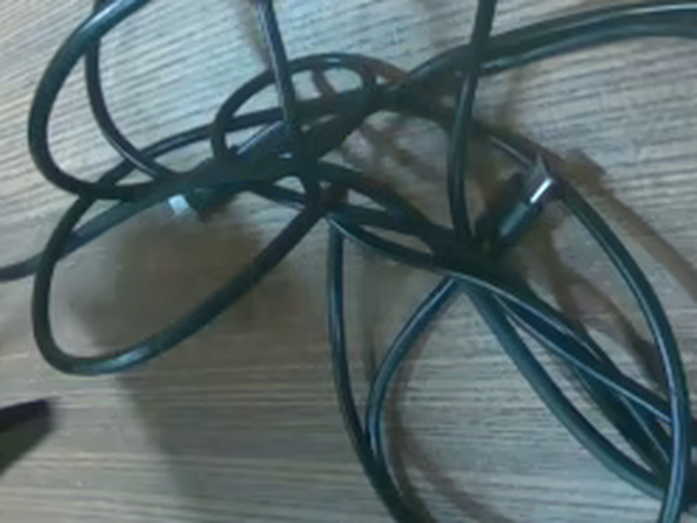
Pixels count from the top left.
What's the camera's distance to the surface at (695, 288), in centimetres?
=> 17.0
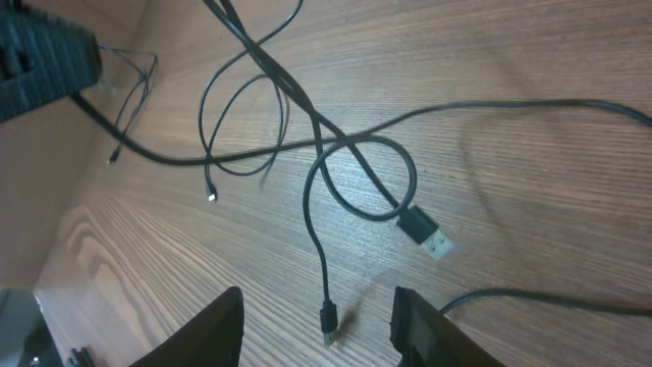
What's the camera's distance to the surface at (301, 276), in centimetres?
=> 29.0
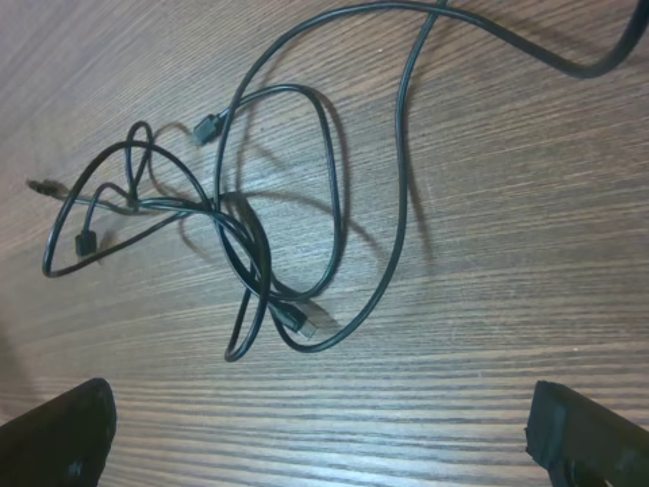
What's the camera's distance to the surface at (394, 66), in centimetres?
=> 19.3
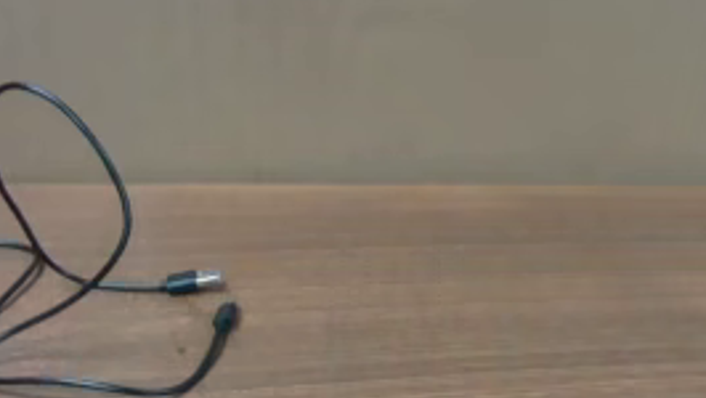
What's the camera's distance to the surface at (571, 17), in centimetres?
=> 59.1
